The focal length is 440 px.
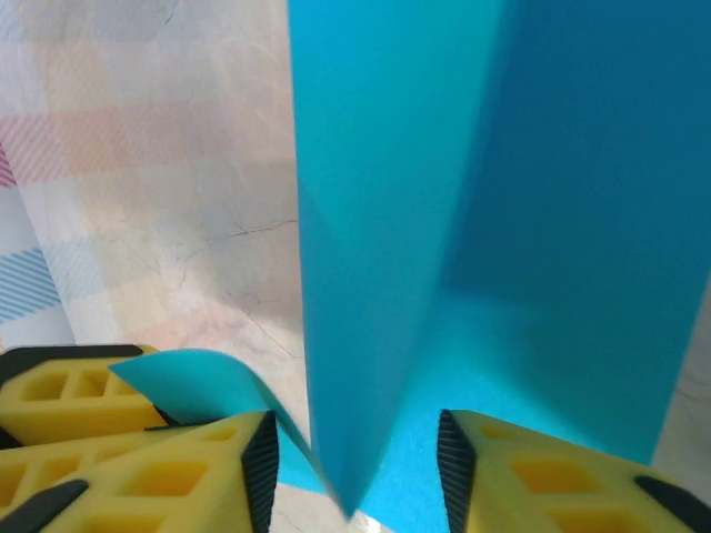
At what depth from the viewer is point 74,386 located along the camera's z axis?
0.120 metres

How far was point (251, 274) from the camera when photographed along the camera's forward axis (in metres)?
0.171

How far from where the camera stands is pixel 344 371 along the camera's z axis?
14.5 cm

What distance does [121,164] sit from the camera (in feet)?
0.784

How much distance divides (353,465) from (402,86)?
0.130 metres

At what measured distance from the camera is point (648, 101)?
6.4cm

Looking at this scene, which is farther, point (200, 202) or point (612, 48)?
point (200, 202)

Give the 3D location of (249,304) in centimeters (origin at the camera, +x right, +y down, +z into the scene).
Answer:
(-4.2, 1.5, 18.1)

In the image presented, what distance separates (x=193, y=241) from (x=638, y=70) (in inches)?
7.08

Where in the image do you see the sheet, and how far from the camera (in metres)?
(378,255), 0.117 metres

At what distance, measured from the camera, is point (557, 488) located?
6.9 centimetres

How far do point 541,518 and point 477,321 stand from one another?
0.050m

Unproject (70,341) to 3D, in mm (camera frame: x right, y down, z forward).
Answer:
(-424, 111, 656)

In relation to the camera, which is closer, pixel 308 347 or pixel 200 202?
pixel 308 347

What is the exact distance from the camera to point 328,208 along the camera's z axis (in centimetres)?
12.5

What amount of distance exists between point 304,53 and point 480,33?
5.0 cm

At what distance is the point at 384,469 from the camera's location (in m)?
0.147

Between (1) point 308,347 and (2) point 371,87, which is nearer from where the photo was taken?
(2) point 371,87
